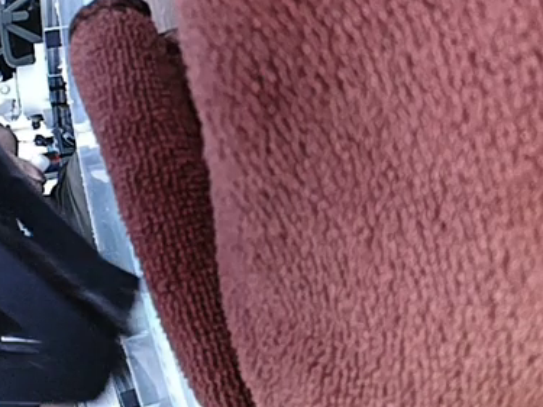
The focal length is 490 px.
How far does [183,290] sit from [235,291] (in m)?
0.01

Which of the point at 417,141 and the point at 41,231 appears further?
the point at 41,231

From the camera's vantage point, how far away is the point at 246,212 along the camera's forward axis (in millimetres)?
64

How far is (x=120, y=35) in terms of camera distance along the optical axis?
8.0 centimetres

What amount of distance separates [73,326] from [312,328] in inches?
1.65

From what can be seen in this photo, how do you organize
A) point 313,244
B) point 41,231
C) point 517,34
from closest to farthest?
point 517,34, point 313,244, point 41,231

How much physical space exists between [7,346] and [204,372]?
36 mm

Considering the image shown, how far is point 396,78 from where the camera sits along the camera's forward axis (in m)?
0.05

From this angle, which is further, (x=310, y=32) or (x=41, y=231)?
(x=41, y=231)

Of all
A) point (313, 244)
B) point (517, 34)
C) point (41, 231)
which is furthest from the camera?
point (41, 231)

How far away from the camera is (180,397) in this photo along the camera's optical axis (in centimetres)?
26.2

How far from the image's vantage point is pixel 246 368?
7.4 centimetres

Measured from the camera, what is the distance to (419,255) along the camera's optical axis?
0.05 meters

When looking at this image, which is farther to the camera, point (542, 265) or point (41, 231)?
point (41, 231)

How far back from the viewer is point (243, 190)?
0.06 m

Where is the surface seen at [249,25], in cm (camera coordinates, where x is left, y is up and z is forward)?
(0.2, 2.0, 5.3)

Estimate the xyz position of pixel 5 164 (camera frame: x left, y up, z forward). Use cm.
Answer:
(6.7, 0.9, 11.0)

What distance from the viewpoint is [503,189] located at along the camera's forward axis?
0.04 meters

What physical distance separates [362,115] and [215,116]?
0.062 ft

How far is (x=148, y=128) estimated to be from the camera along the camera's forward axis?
78 mm

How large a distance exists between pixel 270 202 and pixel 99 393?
1.99 inches

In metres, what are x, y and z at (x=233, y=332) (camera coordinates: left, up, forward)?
(0.006, -0.020, 0.075)
